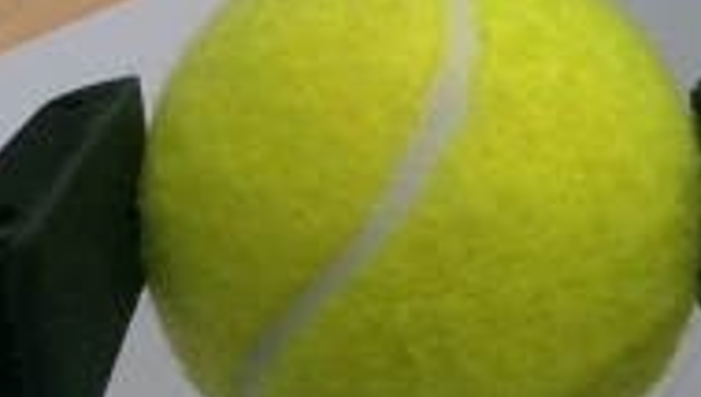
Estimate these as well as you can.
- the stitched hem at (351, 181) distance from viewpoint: No stitched hem in view.
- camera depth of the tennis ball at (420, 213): 2.7 inches.
